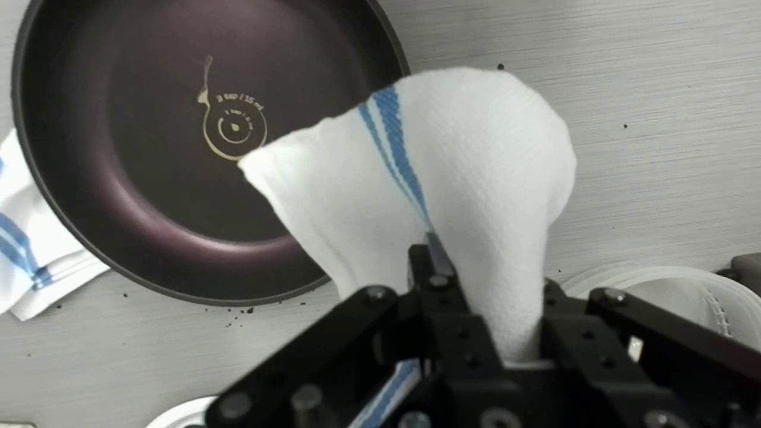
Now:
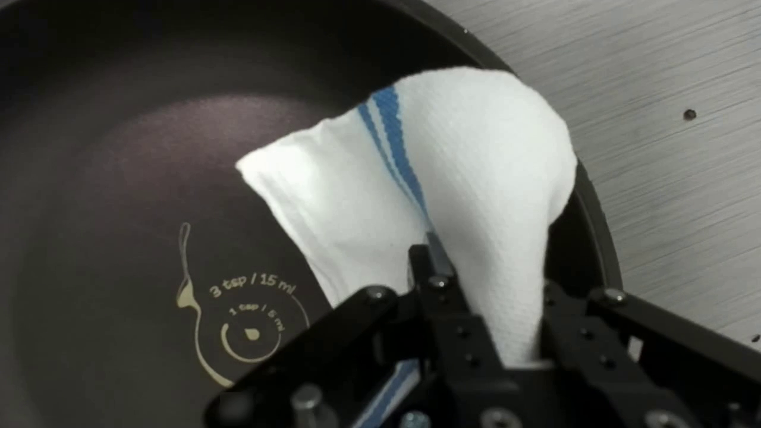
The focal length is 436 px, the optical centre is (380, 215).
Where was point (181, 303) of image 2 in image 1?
[199, 100]
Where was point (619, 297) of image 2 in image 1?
on the gripper
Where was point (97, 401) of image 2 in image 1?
[143, 144]
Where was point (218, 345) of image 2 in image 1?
[216, 129]
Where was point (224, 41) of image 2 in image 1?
out of view
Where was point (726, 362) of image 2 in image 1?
on the gripper
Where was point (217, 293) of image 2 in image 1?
[220, 100]
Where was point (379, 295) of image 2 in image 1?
on the gripper
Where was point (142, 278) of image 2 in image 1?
[180, 80]
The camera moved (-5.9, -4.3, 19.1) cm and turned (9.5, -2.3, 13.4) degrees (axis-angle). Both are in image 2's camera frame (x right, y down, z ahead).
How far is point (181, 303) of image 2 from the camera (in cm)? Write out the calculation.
Same point in image 1: (199, 100)
Lens distortion: small
Without the rotation = (199, 100) rotated by (-9.5, 2.3, -13.4) degrees = (210, 216)
Shift in y = 216 - 303 = -87 px
Pixels from centre = 216 - 215 = 1 px
Depth = (focal length · move down - pixels from centre · move ahead) / shift = (436 · (-4.3) - 1 · 19.1) / (-87) = (-1874.8 - 19.1) / (-87) = -1893.9 / (-87) = 21.8 cm
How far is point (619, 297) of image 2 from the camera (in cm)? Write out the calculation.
Same point in image 1: it moves with the camera, so can't triangulate
Depth by eye ≈ 12.0 cm
